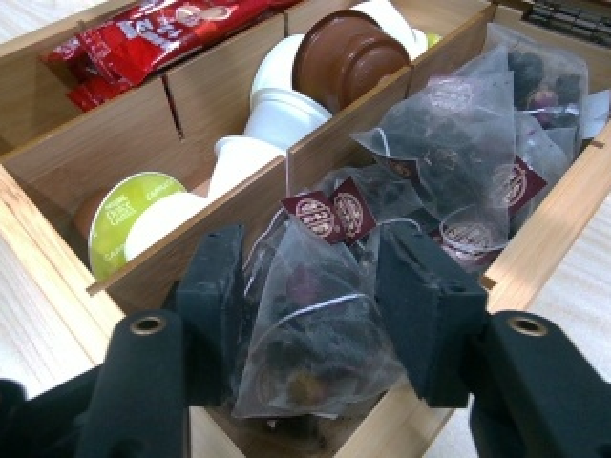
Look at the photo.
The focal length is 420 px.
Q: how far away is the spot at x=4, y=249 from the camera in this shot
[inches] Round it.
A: Approximately 8 in
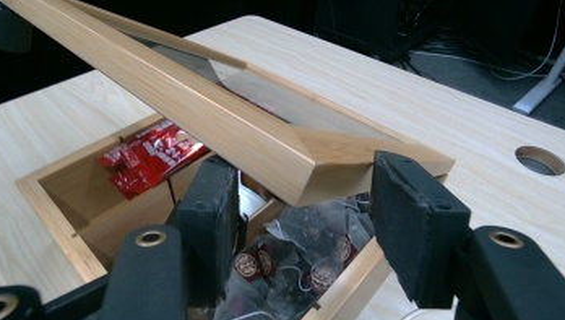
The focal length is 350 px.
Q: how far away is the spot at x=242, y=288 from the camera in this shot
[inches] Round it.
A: Approximately 8 in
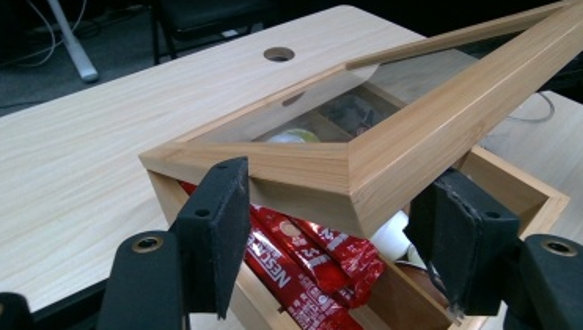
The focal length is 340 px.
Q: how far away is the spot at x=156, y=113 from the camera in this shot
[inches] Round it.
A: Approximately 17 in
